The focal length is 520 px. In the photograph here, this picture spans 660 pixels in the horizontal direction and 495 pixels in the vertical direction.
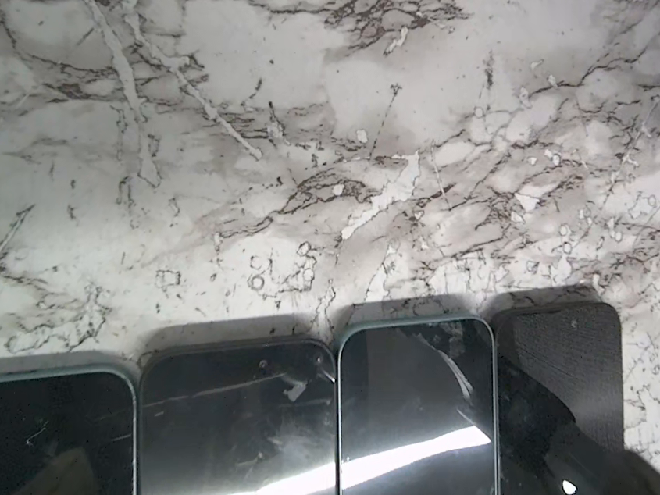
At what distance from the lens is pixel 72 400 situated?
0.603 ft

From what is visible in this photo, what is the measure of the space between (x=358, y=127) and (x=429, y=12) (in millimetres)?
61

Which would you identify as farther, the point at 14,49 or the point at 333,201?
the point at 333,201

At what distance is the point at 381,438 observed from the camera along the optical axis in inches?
8.73

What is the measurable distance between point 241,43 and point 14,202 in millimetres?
96

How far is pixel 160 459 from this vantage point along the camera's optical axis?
19.4cm

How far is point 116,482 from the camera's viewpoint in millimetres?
190

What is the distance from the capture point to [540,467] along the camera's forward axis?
0.808 feet

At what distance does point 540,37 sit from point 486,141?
0.058 meters

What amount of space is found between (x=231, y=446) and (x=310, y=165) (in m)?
0.103

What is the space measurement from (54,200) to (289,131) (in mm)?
88

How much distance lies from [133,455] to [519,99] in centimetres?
21.2

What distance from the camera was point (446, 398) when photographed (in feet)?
0.751

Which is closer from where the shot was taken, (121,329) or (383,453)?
(121,329)

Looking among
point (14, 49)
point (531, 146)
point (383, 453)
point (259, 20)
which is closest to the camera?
point (14, 49)

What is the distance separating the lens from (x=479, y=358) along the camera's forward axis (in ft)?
0.760

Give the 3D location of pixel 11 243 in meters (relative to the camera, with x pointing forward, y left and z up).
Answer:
(0.181, 0.107, 0.002)

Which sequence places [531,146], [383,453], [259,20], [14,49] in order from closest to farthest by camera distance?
[14,49] < [259,20] < [383,453] < [531,146]

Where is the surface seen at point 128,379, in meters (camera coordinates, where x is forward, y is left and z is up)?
(0.190, 0.069, -0.042)

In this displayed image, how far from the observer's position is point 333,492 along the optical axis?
217 mm

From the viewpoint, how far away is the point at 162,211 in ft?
0.643

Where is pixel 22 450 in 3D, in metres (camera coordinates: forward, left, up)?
(0.180, 0.099, -0.059)

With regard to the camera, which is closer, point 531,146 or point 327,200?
point 327,200
